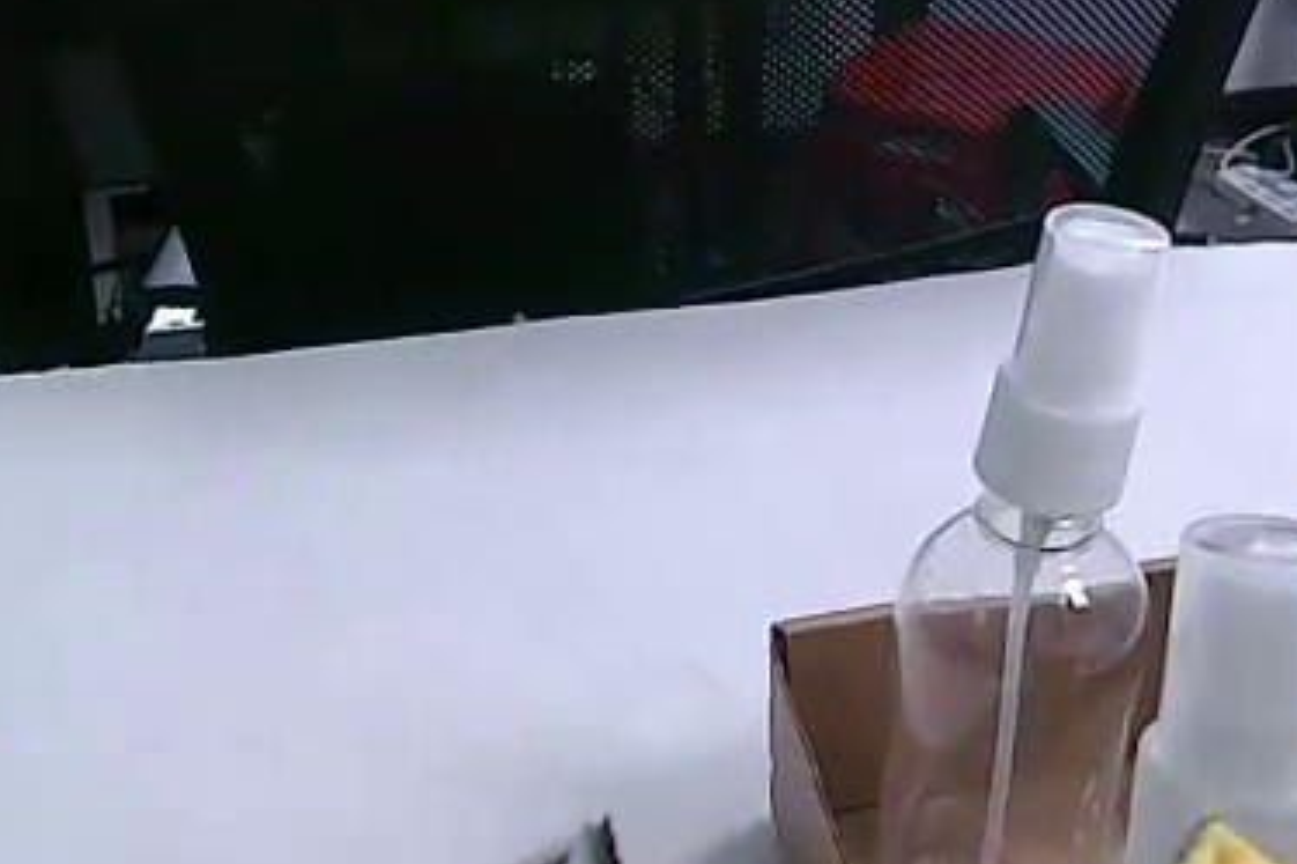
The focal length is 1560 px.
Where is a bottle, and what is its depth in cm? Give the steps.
Location: (1024, 598)
Opposite edges: (900, 598), (1142, 617)
Size in pixels = sqrt((1142 - 900)^2 + (617 - 598)^2) = 243 px
True size ≈ 4.1 cm
Distance from the camera = focal length * true size / size in pixels = 1560 * 4.1 / 243 = 26.3 cm
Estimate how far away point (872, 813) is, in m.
0.34
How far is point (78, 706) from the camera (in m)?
0.37
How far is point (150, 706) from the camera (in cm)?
37.3
